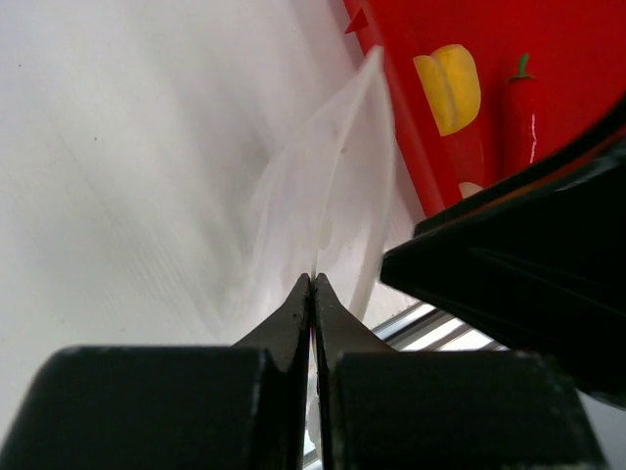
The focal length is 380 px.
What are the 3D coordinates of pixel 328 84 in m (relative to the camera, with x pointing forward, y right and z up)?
(0.306, 0.009, 0.123)

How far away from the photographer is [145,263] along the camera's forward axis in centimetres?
29.4

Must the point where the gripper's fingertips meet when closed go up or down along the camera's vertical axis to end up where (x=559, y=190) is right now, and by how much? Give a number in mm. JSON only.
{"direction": "up", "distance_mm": 31}

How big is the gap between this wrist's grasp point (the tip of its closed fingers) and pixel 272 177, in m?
0.17

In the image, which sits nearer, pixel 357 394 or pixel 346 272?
pixel 357 394

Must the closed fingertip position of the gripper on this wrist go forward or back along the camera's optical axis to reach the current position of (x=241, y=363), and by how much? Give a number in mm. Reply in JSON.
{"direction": "back", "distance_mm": 115}

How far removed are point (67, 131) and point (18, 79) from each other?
0.151ft

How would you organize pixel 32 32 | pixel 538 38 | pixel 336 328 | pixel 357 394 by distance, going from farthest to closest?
pixel 538 38 > pixel 32 32 > pixel 336 328 > pixel 357 394

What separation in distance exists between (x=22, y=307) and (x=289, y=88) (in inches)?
10.31

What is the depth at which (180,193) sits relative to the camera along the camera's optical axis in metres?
0.29

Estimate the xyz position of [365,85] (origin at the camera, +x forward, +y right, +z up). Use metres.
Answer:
(0.297, 0.038, 0.119)

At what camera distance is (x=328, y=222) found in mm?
308

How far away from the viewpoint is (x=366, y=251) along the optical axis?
32.3 centimetres

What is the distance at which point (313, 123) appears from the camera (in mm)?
304

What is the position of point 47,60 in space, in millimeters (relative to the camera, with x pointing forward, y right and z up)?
(271, -192, 127)

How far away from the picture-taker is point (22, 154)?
0.27m

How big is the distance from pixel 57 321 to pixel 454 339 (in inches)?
12.86

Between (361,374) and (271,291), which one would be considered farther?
(271,291)

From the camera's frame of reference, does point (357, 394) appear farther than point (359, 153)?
No

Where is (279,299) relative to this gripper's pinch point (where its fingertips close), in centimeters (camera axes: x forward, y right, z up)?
(15.6, -2.8, -3.1)

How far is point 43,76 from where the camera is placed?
27.1 cm

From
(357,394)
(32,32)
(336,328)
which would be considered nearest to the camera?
(357,394)

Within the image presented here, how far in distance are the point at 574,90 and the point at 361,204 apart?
0.726 ft

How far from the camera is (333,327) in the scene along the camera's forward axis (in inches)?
3.70

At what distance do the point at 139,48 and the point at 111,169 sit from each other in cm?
9.2

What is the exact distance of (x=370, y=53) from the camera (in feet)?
0.97

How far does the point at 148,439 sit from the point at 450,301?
0.377 ft
